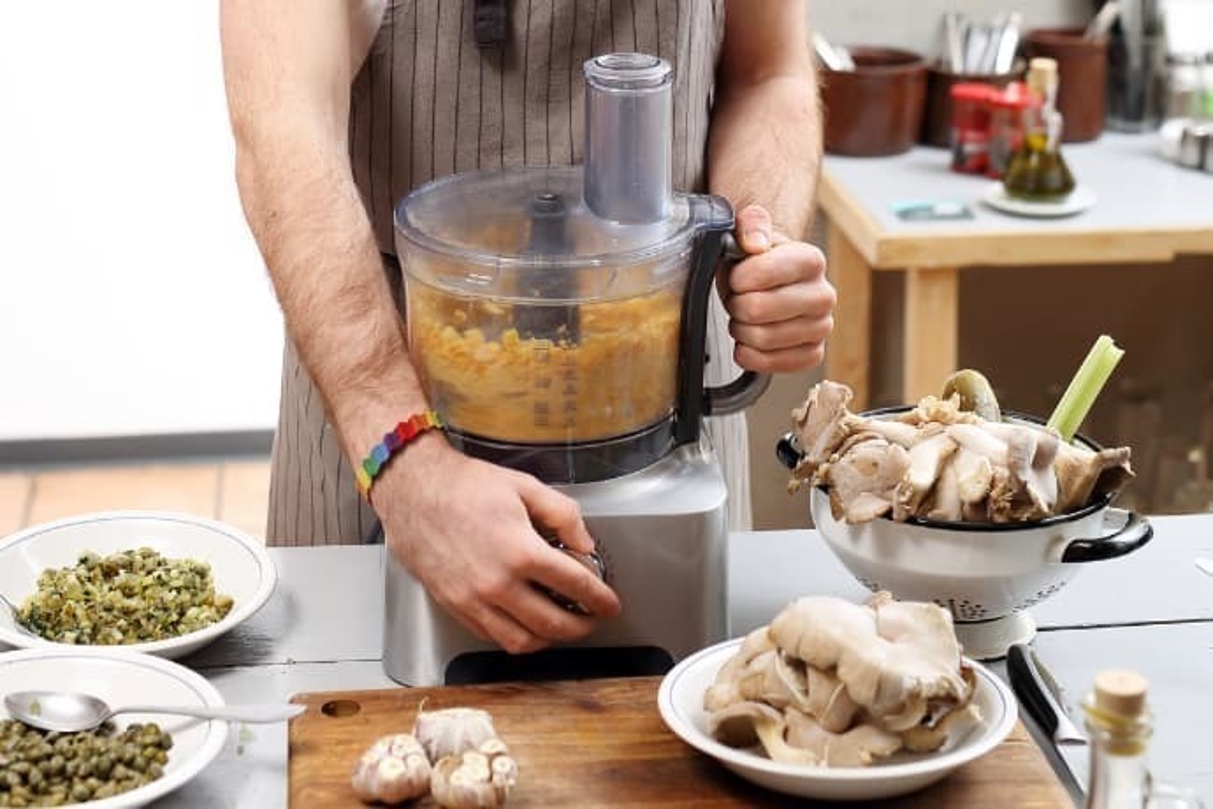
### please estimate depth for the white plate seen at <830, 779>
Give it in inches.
66.3in

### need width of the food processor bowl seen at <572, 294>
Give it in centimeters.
24.4cm

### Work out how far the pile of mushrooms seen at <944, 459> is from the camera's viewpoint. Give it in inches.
73.0in

